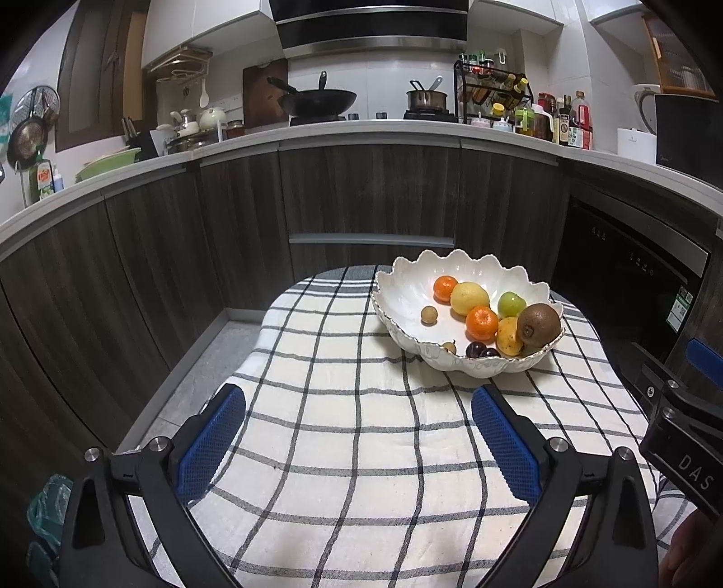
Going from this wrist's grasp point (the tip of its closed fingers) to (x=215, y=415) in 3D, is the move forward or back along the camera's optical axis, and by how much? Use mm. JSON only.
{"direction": "back", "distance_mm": 52}

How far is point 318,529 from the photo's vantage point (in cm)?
17.7

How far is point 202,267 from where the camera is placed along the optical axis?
1.024 metres

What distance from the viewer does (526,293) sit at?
403mm

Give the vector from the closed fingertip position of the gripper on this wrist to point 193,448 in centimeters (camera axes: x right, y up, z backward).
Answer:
(-4.8, -0.6, 6.8)

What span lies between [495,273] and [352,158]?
0.598m

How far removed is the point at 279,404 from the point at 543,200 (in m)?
0.974

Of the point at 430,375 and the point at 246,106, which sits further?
the point at 246,106

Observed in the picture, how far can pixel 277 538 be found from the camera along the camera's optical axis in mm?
165

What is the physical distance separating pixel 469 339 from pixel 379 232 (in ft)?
2.069

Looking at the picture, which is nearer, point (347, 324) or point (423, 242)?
point (347, 324)

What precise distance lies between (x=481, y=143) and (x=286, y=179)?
652 mm

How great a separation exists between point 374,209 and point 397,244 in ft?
0.483

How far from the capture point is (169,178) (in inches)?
29.26

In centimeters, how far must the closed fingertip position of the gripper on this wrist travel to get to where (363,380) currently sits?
20.9

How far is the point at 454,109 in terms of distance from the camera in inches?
41.51

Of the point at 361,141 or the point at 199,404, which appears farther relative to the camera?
the point at 199,404

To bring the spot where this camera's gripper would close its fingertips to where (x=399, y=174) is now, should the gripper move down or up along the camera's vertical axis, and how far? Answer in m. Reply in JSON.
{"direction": "up", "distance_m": 0.457}

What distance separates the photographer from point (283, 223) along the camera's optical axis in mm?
950

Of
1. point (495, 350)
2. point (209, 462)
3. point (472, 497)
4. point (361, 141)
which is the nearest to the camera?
point (209, 462)

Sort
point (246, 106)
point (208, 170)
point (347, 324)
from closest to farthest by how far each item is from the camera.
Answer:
point (347, 324) < point (208, 170) < point (246, 106)

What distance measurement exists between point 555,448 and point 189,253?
116.1cm

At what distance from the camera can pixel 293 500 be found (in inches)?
7.88

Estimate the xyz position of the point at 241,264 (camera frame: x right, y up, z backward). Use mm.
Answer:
(-486, 178, -1071)

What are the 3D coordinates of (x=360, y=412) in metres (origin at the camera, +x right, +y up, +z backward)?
(0.003, -0.115, -0.291)

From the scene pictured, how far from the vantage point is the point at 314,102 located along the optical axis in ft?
2.763

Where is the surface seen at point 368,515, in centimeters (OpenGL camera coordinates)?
(0.9, -17.8, -19.0)
